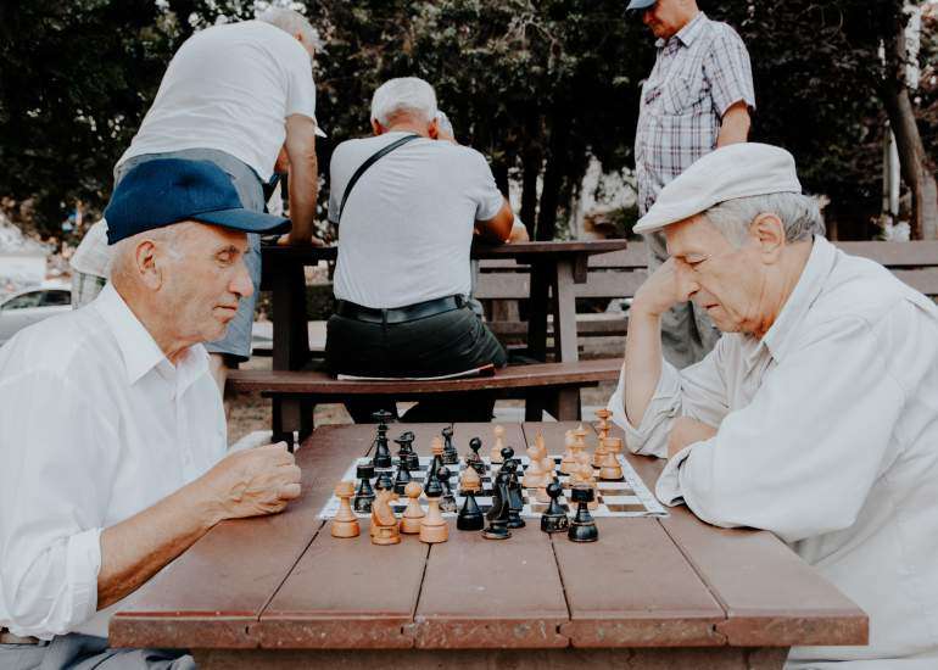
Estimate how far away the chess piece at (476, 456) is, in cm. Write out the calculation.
Edge pixels: (474, 437), (482, 476)
Real size ≈ 10.1 cm
Size in pixels = √((482 − 474)² + (476 − 437)²) = 40 px
Focal length ≈ 910 px
Depth = focal length × real size / size in pixels = 910 × 10.1 / 40 = 229.8 cm
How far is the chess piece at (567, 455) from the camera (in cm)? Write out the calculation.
Edge pixels: (571, 430), (566, 475)
Real size ≈ 11.6 cm
Size in pixels = √((571 − 566)² + (475 − 430)²) = 45 px
Depth = focal length × real size / size in pixels = 910 × 11.6 / 45 = 234.6 cm
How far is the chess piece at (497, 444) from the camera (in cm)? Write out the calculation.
Edge pixels: (500, 425), (494, 463)
Real size ≈ 10.7 cm
Size in pixels = √((500 − 494)² + (463 − 425)²) = 38 px
Depth = focal length × real size / size in pixels = 910 × 10.7 / 38 = 256.2 cm
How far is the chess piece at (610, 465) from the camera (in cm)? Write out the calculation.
Edge pixels: (610, 450), (610, 481)
Real size ≈ 7.5 cm
Size in pixels = 481 − 450 = 31 px
Depth = focal length × real size / size in pixels = 910 × 7.5 / 31 = 220.2 cm
